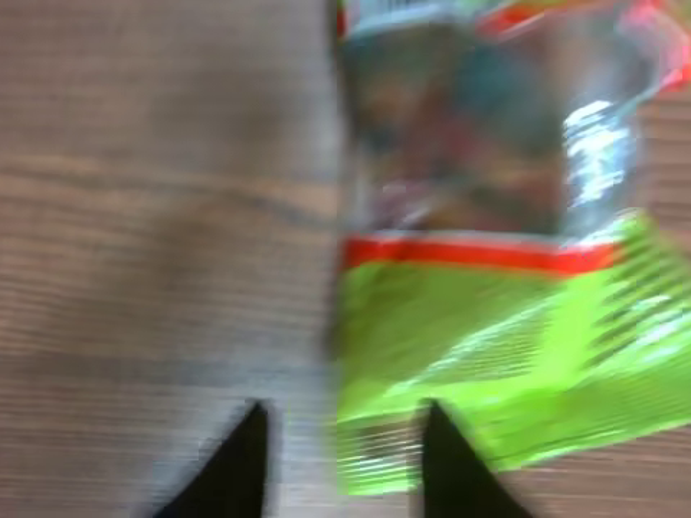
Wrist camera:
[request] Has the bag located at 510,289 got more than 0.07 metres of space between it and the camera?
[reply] Yep
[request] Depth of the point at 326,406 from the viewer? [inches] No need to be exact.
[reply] Roughly 8 inches
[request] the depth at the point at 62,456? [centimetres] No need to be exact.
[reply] Roughly 18 centimetres
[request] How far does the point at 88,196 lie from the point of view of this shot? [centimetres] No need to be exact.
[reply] Roughly 16 centimetres
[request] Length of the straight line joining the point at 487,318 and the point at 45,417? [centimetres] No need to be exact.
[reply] Roughly 17 centimetres
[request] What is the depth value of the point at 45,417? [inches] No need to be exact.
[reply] Roughly 7 inches
